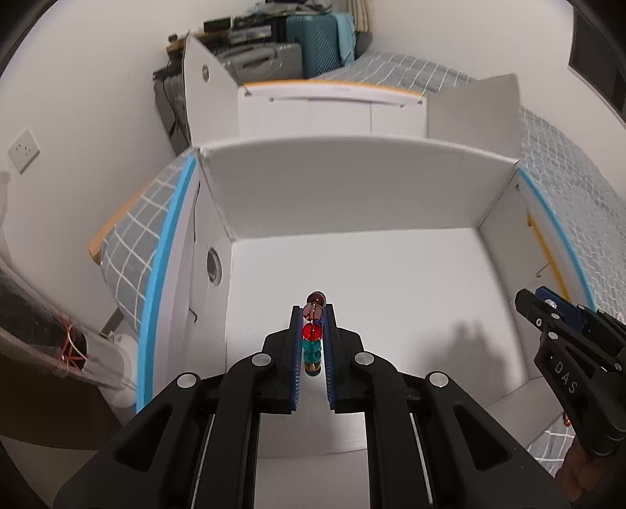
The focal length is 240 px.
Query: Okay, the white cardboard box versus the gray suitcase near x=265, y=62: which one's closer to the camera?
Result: The nearer to the camera, of the white cardboard box and the gray suitcase near x=265, y=62, is the white cardboard box.
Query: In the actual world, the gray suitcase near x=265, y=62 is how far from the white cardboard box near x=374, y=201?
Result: Going straight from the gray suitcase near x=265, y=62 to the white cardboard box near x=374, y=201 covers 622 millimetres.
